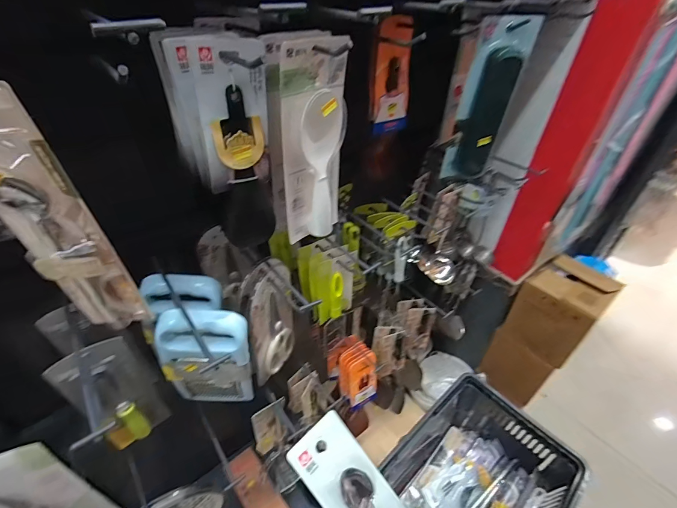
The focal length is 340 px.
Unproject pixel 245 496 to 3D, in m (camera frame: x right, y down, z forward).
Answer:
(-0.308, 0.802, 1.125)

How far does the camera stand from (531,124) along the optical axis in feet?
2.921

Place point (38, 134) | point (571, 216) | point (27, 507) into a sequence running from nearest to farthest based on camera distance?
1. point (38, 134)
2. point (27, 507)
3. point (571, 216)

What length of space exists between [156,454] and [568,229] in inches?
56.50

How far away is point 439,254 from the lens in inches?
36.31

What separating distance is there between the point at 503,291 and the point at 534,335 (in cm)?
18.2

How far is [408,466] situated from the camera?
2.942ft

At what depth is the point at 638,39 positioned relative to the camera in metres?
0.682

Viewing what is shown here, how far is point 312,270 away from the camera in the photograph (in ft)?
2.043

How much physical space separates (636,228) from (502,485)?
1.398m

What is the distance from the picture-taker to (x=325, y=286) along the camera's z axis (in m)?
0.638

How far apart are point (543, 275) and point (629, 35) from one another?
671 mm

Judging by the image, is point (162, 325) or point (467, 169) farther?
point (467, 169)

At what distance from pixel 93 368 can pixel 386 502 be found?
41.8 cm

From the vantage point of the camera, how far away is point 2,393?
2.031ft

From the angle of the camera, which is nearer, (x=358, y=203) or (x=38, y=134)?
(x=38, y=134)

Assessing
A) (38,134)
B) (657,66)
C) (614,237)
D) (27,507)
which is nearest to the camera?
(38,134)

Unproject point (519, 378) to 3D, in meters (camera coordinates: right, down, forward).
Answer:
(0.674, 0.464, 1.272)

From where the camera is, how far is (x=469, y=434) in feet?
3.202

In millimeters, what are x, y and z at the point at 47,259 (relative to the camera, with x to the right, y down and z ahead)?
(-250, 5, 292)

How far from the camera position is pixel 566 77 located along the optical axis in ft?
2.586

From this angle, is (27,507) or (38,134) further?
(27,507)

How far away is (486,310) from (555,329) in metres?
0.218
